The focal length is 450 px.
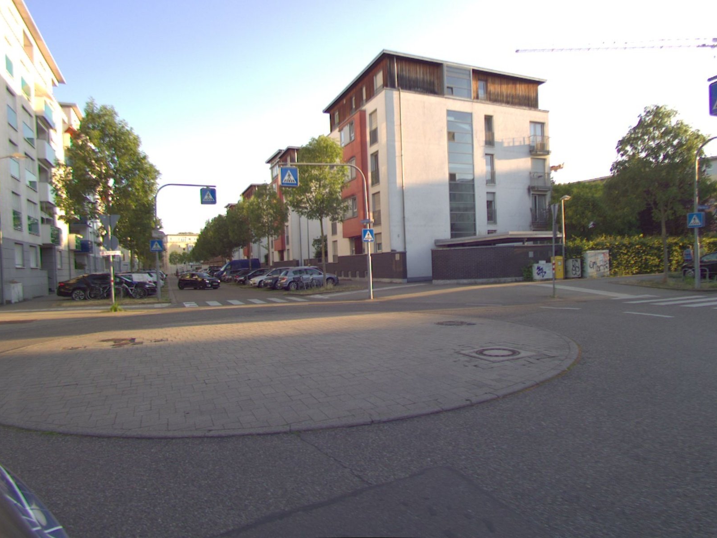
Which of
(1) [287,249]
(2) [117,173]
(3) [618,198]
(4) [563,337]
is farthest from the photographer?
(1) [287,249]

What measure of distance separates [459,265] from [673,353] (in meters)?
17.7

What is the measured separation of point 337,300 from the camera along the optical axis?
21546 mm

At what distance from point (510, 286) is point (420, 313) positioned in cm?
1005

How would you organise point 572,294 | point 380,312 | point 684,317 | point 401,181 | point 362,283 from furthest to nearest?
point 362,283, point 401,181, point 572,294, point 380,312, point 684,317

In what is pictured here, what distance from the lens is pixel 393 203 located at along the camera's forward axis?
2944 centimetres

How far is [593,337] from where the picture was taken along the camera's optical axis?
8.01 metres

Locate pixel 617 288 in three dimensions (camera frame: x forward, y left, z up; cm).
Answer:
(1932, -1139, -85)

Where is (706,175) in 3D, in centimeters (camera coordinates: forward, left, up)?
(1896, -1510, 396)

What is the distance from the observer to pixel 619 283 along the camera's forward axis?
21234 millimetres

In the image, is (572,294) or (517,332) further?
(572,294)

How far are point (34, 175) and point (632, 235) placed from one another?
132 ft

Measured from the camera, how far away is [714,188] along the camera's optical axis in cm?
1871

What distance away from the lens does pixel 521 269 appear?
79.3ft

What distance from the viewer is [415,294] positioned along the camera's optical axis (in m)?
21.2

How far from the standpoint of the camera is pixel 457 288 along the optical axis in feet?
72.5

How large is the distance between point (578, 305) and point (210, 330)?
1159 centimetres

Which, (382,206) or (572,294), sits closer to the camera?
(572,294)

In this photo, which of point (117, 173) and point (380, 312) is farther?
point (117, 173)

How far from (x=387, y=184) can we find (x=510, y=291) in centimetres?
1254

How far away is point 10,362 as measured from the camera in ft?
23.8

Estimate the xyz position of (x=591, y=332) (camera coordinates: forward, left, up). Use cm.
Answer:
(854, -452, -120)

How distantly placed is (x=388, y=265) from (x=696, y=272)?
657 inches
